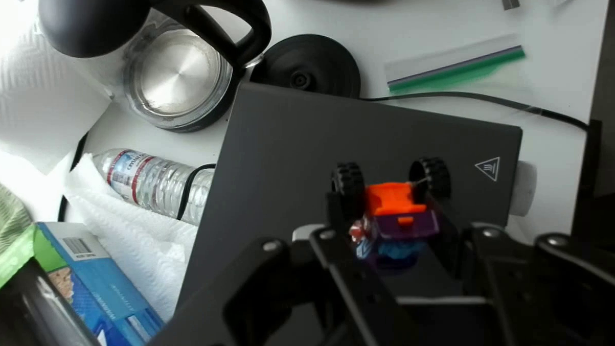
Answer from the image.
Out of the toy car and the point at (232, 239), which one is the farther away?
the point at (232, 239)
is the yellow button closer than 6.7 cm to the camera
not in view
